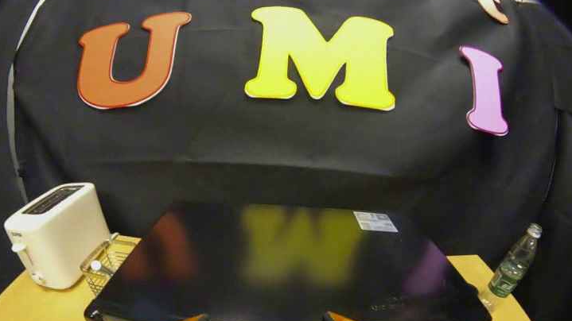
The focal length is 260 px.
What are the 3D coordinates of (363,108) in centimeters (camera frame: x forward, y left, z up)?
(52.6, -16.5, 13.4)

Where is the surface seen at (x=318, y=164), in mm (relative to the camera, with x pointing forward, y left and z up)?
(535, -69, -7)

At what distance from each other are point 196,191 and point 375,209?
40.8 cm

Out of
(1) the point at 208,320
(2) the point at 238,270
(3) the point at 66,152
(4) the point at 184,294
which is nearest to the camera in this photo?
(1) the point at 208,320

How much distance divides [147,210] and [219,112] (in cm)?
31.0

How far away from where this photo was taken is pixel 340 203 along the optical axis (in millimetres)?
544

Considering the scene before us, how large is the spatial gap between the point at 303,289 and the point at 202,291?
7.1 cm

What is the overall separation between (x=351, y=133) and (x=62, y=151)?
71.2 cm

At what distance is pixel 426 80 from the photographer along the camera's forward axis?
521 millimetres

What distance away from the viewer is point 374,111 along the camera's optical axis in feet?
1.730

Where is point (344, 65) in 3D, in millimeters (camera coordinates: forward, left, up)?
(519, -127, 245)

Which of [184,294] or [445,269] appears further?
[445,269]

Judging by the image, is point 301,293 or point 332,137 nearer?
point 301,293

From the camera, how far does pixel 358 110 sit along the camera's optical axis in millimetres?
526

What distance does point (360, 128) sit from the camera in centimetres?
52.9

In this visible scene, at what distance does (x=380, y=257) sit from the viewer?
0.201 metres

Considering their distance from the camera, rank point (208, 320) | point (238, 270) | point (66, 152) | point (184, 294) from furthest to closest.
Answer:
point (66, 152) > point (238, 270) > point (184, 294) > point (208, 320)

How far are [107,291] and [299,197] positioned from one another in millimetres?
446

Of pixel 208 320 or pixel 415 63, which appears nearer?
pixel 208 320

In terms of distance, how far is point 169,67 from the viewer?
48.9 cm

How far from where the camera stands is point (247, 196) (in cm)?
53.6

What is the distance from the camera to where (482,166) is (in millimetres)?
545

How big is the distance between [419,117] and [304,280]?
51.8 cm
